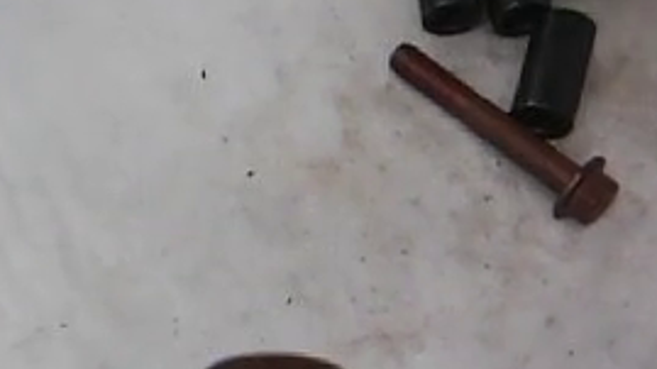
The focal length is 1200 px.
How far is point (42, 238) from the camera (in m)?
0.331
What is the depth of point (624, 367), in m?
0.311
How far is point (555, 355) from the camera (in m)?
0.313
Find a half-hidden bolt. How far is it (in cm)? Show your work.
Pixel: (582, 189)
Edge pixels: (429, 56), (604, 209)
Size in pixels = sqrt((604 - 429)**2 + (209 - 56)**2) = 232 px
Actual size ~ 6.6 cm
Distance = focal length * actual size / size in pixels = 1200 * 6.6 / 232 = 34.1 cm
